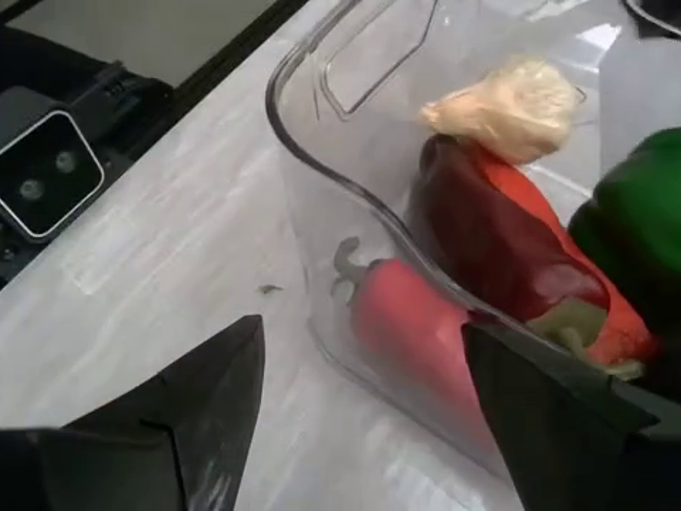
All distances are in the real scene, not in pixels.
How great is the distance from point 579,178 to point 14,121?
0.892 ft

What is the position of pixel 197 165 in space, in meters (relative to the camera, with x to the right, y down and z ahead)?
(-0.074, -0.047, 0.237)

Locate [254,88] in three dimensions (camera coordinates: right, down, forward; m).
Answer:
(-0.051, -0.099, 0.273)

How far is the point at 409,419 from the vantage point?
0.584 feet

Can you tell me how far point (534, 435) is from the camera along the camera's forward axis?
79 millimetres

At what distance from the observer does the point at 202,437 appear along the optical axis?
6.7cm

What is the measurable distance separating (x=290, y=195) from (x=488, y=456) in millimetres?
144

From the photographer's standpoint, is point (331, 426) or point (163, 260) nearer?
point (331, 426)

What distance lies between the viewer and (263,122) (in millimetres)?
258

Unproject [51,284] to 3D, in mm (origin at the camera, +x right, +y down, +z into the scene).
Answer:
(-126, 13, 195)

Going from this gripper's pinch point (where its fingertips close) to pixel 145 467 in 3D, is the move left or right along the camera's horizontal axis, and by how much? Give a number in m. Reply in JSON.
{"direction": "left", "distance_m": 0.029}

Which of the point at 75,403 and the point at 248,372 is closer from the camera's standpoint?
the point at 248,372

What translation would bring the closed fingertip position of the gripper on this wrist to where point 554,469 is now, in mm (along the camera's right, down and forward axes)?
(27, 14, -36)

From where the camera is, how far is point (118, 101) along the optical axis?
245 millimetres

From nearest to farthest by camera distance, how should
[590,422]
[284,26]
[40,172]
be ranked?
[590,422] → [40,172] → [284,26]

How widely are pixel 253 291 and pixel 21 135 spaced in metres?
0.117

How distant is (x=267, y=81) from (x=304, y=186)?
0.085 m

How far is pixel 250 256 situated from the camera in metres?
0.211

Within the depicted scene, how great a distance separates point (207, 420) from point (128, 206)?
0.589 feet

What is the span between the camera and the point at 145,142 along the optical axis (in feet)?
0.795

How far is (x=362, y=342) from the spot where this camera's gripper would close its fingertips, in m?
0.082

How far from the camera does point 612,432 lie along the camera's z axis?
0.197ft

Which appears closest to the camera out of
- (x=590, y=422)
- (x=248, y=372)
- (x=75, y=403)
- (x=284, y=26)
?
(x=590, y=422)

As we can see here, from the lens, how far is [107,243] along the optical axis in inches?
8.19

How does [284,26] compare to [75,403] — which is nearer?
[75,403]

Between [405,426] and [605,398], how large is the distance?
0.119 m

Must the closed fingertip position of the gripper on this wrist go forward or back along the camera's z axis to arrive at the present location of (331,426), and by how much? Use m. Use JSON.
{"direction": "forward", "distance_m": 0.065}
